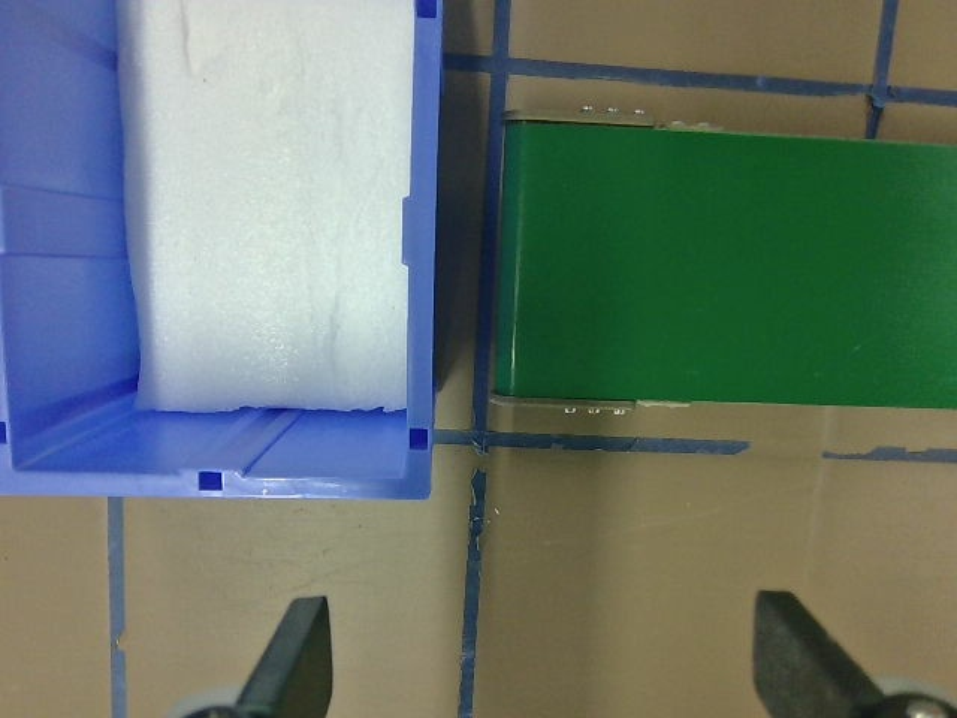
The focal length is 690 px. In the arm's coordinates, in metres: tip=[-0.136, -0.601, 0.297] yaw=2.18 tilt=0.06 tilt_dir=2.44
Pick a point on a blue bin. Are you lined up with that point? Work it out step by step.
Blue bin: pixel (75, 437)
Where the gripper would land: (478, 403)
Gap right in the picture ≈ -0.214 m
Gap up in the picture ≈ 0.002 m
Picture right, in the arm's axes = (cos(yaw), sin(yaw)) = (cos(2.18), sin(2.18)) = (-0.572, 0.820)
Picture up, in the arm's axes = (-sin(yaw), cos(yaw)) = (-0.820, -0.572)
Move = gap right * picture right + gap up * picture up = -0.214 * (-0.572, 0.820) + 0.002 * (-0.820, -0.572) = (0.121, -0.177) m
New position = tip + move = (-0.136, -0.601) + (0.121, -0.177) = (-0.015, -0.778) m
Distance to move = sqrt(0.121^2 + (-0.177)^2) = 0.214 m
Lined up (within 0.02 m)? 0.214 >= 0.02, so no
